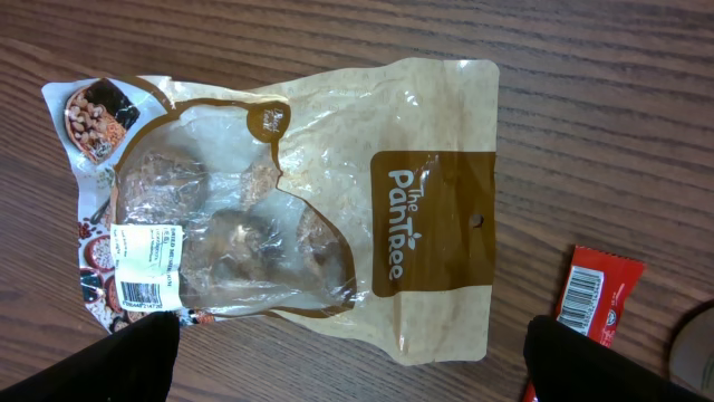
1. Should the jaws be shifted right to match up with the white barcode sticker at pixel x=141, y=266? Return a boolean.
false
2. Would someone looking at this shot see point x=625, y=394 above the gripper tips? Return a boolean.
false
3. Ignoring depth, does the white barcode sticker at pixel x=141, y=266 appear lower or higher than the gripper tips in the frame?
higher
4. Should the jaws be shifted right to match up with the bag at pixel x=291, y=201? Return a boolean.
false
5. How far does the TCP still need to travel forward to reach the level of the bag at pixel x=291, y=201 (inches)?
about 3.5 in
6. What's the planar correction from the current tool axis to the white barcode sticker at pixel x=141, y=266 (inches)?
left 4.4 in, down 1.5 in
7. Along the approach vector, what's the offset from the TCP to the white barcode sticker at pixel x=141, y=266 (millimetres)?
about 85 mm
